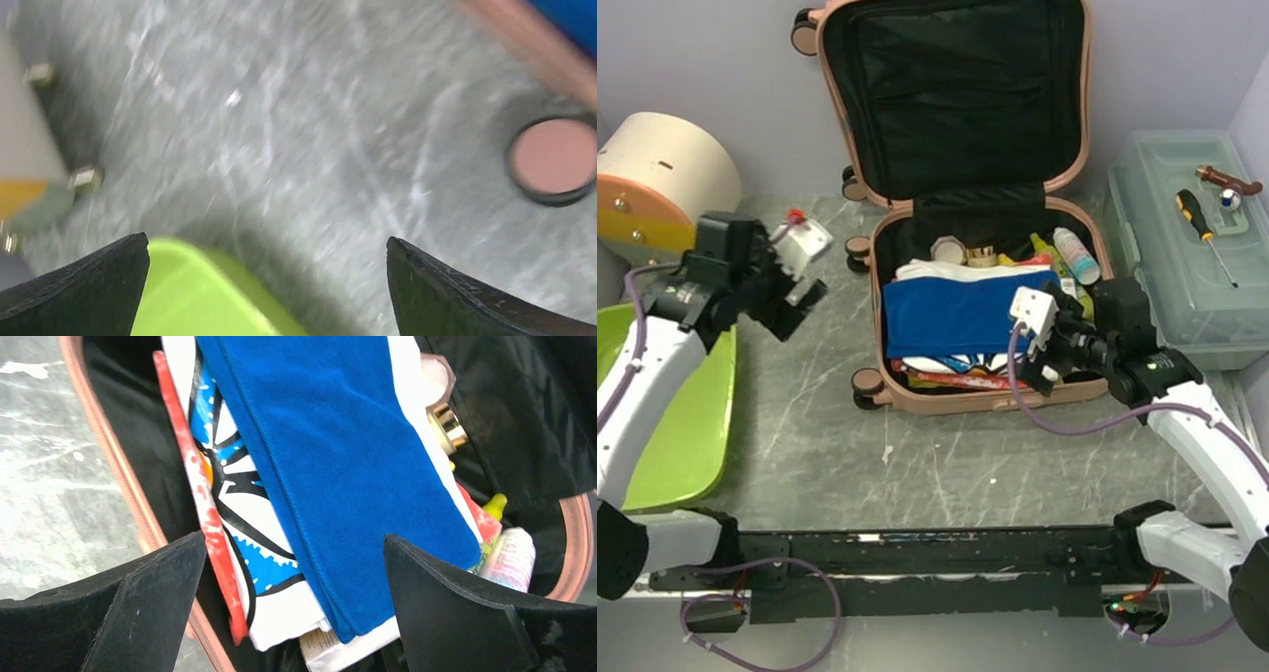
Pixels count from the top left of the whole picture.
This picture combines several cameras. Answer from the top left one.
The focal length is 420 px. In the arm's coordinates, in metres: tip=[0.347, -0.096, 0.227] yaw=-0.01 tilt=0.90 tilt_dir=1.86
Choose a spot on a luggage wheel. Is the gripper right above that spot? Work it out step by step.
Luggage wheel: at (557, 157)
Spot straight below the gripper: (362, 208)
Error right in the image: about 0.129 m
Error up in the image: about 0.040 m
Image right, in the arm's axes = (cos(yaw), sin(yaw)) = (cos(-0.01), sin(-0.01)) = (1.000, -0.010)
Image up, in the arm's axes = (-sin(yaw), cos(yaw)) = (0.010, 1.000)
Move = error right * image right + error up * image up = 0.129 * (1.000, -0.010) + 0.040 * (0.010, 1.000) = (0.129, 0.039) m
New position = tip + move = (0.347, -0.096) + (0.129, 0.039) = (0.476, -0.057) m
Distance to move = sqrt(0.129^2 + 0.039^2) = 0.135 m
Lined up (within 0.02 m)? 0.135 >= 0.02, so no
